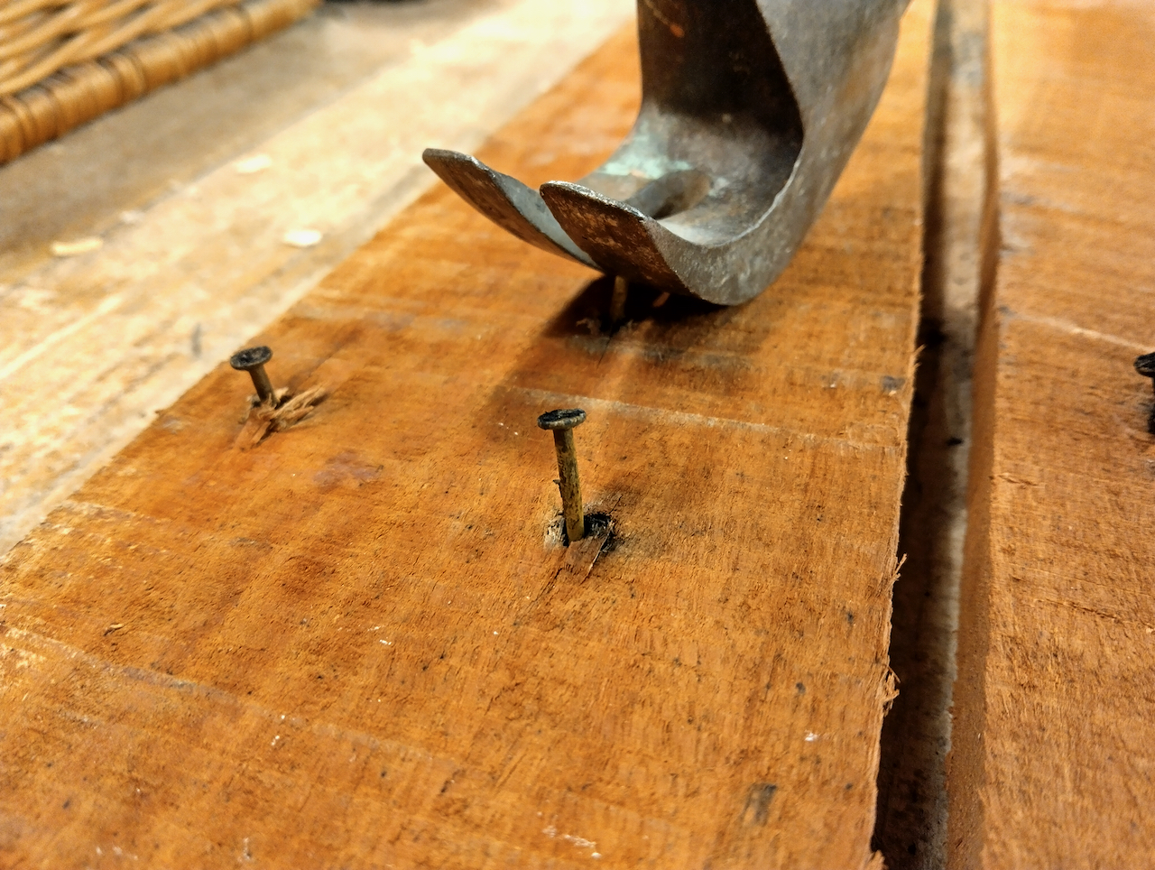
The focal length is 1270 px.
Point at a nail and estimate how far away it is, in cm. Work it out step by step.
Location: (568, 467)
Endpoints: (560, 411), (577, 540)
Span in the image = √((577 − 560)² + (540 − 411)²) = 130 px
Physical span ≈ 1.9 cm
Distance from the camera = focal length × physical span / span in the image = 1270 × 1.9 / 130 = 18.6 cm
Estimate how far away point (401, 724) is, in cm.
17.0
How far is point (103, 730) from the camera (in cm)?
17.3
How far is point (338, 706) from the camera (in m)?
0.173
